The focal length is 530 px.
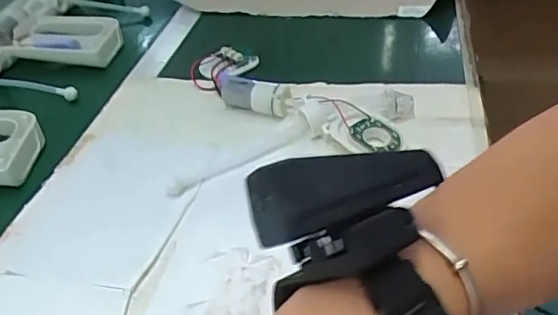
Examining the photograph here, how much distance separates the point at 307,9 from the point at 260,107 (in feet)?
1.20

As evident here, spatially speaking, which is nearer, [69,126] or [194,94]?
[194,94]

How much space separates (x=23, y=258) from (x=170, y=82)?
0.22m

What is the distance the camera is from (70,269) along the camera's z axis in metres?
0.35

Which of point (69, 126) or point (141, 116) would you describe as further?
point (69, 126)

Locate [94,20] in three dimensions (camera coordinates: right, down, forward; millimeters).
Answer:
(-219, -162, 631)

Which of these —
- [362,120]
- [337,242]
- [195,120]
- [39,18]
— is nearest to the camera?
[337,242]

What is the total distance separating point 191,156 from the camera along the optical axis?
1.440 ft

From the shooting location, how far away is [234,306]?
12.49 inches

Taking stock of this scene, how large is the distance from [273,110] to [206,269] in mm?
167

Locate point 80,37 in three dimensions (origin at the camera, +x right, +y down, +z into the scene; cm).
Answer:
(-22.5, -13.6, 60.4)

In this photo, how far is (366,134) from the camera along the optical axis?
417mm

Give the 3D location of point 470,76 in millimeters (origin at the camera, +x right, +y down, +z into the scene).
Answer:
(181, -76, 502)

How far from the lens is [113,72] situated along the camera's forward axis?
61.9 cm

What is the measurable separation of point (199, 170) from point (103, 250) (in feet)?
0.31

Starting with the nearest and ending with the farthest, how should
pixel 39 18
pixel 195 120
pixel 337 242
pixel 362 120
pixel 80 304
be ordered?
pixel 337 242 < pixel 80 304 < pixel 362 120 < pixel 195 120 < pixel 39 18

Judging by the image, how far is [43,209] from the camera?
38.6 cm

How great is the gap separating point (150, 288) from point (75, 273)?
0.178ft

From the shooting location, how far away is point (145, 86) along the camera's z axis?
52.0 cm

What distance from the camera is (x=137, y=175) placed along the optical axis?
415 millimetres

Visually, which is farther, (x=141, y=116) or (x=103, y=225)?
(x=141, y=116)

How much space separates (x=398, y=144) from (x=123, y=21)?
1.407 ft

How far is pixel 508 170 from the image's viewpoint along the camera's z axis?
24.8 centimetres
